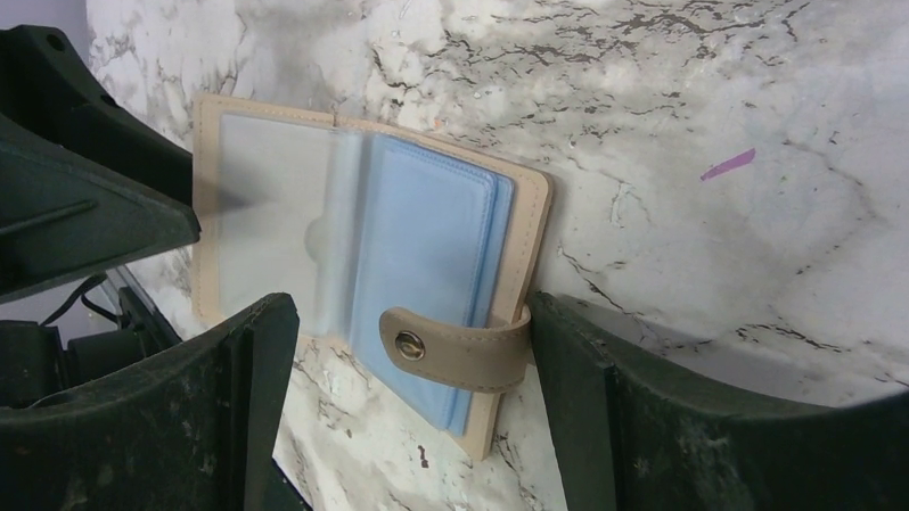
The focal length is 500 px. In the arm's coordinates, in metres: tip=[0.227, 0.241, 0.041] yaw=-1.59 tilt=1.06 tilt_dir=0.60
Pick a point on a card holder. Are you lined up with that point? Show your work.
Card holder: pixel (423, 238)
Going straight down, the gripper lands at: (411, 303)
Gap right in the image ~ -0.020 m, after correcting for the viewing angle (in raw pixels, the point is right of the landing spot)
Gap up in the image ~ 0.018 m
Image right, in the arm's axes = (cos(yaw), sin(yaw)) = (cos(-1.59), sin(-1.59)) = (-0.019, -1.000)
Image up, in the arm's axes = (-sin(yaw), cos(yaw)) = (1.000, -0.019)
Move = gap right * image right + gap up * image up = -0.020 * (-0.019, -1.000) + 0.018 * (1.000, -0.019) = (0.018, 0.020) m
Target = tip + move = (0.227, 0.241) + (0.018, 0.020) = (0.245, 0.261) m
Distance to move = sqrt(0.018**2 + 0.020**2) = 0.027 m
Lined up (within 0.02 m)? 0.027 >= 0.02, so no
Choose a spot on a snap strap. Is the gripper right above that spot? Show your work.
Snap strap: pixel (450, 348)
Going straight down, the gripper lands at: (411, 303)
Gap right in the image ~ 0.015 m
Gap up in the image ~ -0.010 m
Image right, in the arm's axes = (cos(yaw), sin(yaw)) = (cos(-1.59), sin(-1.59)) = (-0.019, -1.000)
Image up, in the arm's axes = (-sin(yaw), cos(yaw)) = (1.000, -0.019)
Move = gap right * image right + gap up * image up = 0.015 * (-0.019, -1.000) + (-0.010) * (1.000, -0.019) = (-0.010, -0.015) m
Target = tip + move = (0.227, 0.241) + (-0.010, -0.015) = (0.217, 0.226) m
Distance to move = sqrt((-0.010)**2 + (-0.015)**2) = 0.018 m
Lined up (within 0.02 m)? 0.018 < 0.02, so yes
